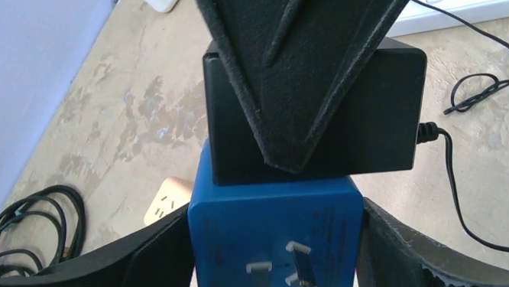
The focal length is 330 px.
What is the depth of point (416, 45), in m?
0.331
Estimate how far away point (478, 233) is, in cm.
26.7
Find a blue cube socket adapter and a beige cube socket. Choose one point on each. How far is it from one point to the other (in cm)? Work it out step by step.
Blue cube socket adapter: pixel (275, 230), depth ≈ 11.2 cm
Beige cube socket: pixel (174, 192), depth ≈ 32.2 cm
Gap across the image ≈ 11.5 cm
Depth gap = 32.2 − 11.2 = 21.0 cm
Total distance = √(gap across the image² + depth gap²) = √(11.5² + 21.0²) = 23.9 cm
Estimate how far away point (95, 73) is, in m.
0.520
